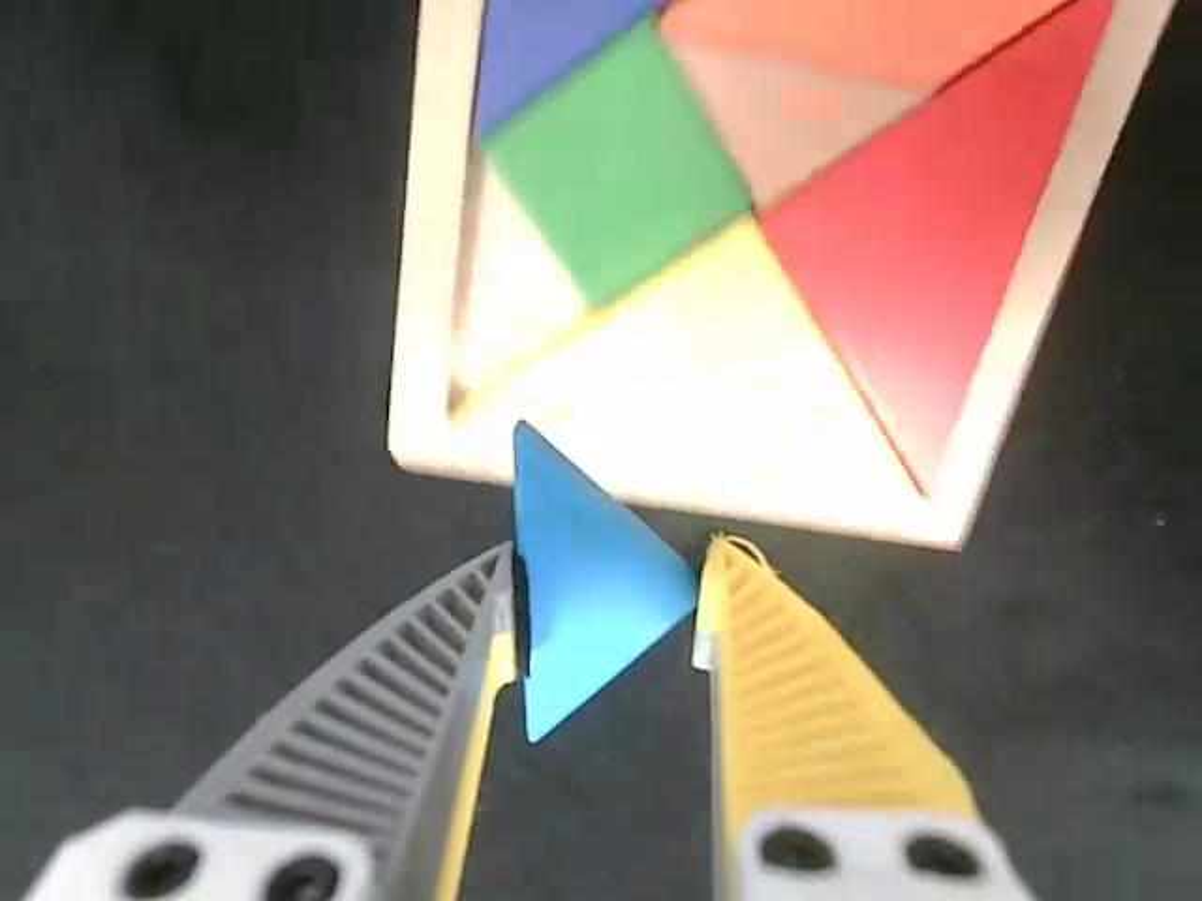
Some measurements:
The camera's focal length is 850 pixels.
The green square sits 0.16m from the camera.
The true width of the green square is 0.04m.
